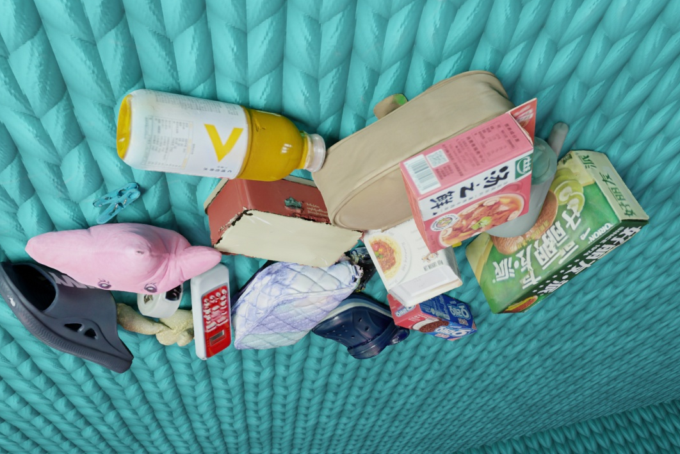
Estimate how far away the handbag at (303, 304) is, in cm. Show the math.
Edges: (235, 348), (360, 268)
True size ≈ 20.8 cm
Size in pixels = √((360 − 235)² + (348 − 268)²) = 148 px
Focal length ≈ 590 px
Depth = focal length × true size / size in pixels = 590 × 20.8 / 148 = 82.9 cm
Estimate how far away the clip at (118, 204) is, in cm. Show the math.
Edges: (96, 219), (141, 193)
True size ≈ 5.4 cm
Size in pixels = √((141 − 96)² + (219 − 193)²) = 52 px
Depth = focal length × true size / size in pixels = 590 × 5.4 / 52 = 61.3 cm
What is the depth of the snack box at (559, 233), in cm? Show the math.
Edges: (477, 280), (622, 178)
True size ≈ 24.0 cm
Size in pixels = √((622 − 477)² + (280 − 178)²) = 177 px
Depth = focal length × true size / size in pixels = 590 × 24.0 / 177 = 80.0 cm
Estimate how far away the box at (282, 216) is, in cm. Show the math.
Edges: (204, 210), (361, 233)
True size ≈ 17.8 cm
Size in pixels = √((361 − 204)² + (233 − 210)²) = 159 px
Depth = focal length × true size / size in pixels = 590 × 17.8 / 159 = 66.1 cm
